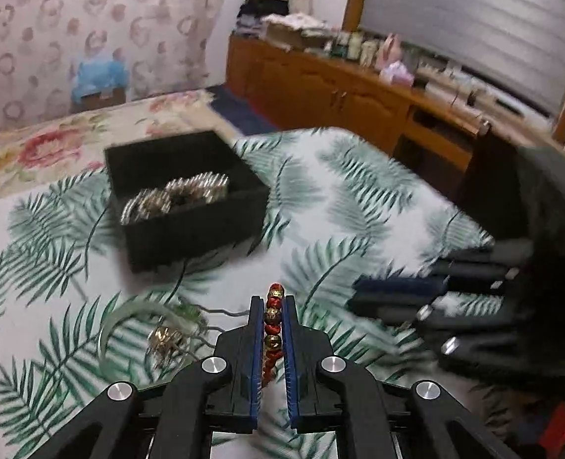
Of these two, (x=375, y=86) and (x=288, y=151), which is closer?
(x=288, y=151)

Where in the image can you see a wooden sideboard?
(348, 96)

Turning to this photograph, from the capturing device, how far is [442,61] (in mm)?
1381

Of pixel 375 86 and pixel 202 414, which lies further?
pixel 375 86

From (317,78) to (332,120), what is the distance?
254 mm

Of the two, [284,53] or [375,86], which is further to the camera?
[284,53]

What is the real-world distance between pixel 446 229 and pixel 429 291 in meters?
0.23

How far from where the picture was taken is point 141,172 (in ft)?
0.98

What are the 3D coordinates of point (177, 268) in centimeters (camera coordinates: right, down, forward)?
(-8.8, 3.3, 24.5)

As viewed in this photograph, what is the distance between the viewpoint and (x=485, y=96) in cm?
120.5

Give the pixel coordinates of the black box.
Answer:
(184, 200)

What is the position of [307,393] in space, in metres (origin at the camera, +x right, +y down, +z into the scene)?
(0.007, 0.043, 0.072)

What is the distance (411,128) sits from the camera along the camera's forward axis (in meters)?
1.23

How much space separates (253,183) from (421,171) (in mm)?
1569

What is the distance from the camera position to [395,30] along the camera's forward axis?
149.6 cm

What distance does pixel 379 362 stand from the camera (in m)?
0.21

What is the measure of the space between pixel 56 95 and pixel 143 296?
6.614 feet

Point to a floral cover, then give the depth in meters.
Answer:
(41,145), 0.853 meters

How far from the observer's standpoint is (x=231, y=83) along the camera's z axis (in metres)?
2.15

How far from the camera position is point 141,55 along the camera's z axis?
1650 mm
